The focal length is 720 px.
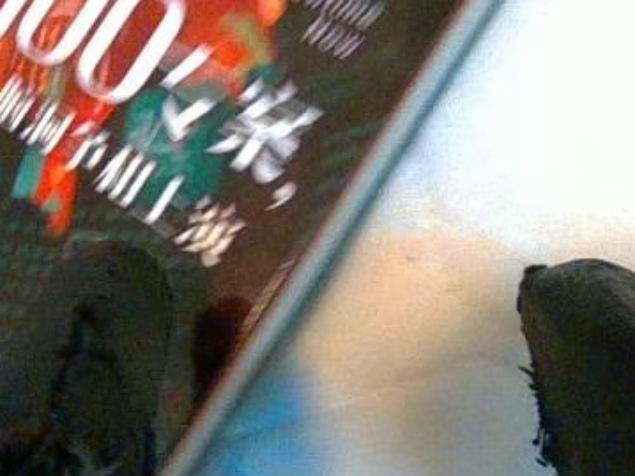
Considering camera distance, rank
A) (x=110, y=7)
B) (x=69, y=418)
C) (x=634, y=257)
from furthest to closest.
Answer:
(x=110, y=7) → (x=634, y=257) → (x=69, y=418)

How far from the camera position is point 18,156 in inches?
5.47

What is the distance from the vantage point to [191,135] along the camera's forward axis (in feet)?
0.412

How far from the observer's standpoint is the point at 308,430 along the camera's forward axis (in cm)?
11.7

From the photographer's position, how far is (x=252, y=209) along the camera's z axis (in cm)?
11.9

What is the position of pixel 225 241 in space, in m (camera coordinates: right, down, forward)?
(-0.015, 0.001, 0.119)

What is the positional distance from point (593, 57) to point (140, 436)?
0.094 metres

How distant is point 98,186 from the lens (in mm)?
130

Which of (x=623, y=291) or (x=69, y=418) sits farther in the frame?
(x=623, y=291)

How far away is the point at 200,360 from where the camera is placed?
0.381ft

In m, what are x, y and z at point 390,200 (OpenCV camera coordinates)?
(0.012, -0.006, 0.122)

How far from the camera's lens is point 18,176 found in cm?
13.8

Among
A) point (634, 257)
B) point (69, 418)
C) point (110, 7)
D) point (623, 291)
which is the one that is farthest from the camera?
point (110, 7)

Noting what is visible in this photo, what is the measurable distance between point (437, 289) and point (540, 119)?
0.033 meters

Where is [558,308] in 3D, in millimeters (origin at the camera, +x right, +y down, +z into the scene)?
(30, 9, 91)

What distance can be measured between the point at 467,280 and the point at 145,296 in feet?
0.170

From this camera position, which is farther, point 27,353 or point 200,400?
point 200,400

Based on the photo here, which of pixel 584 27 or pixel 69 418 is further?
pixel 584 27

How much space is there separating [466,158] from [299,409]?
50 millimetres

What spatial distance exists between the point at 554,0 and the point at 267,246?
65mm

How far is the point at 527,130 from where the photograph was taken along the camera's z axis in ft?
0.398

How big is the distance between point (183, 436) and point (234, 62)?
0.210 ft

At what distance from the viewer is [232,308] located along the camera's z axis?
4.61 inches
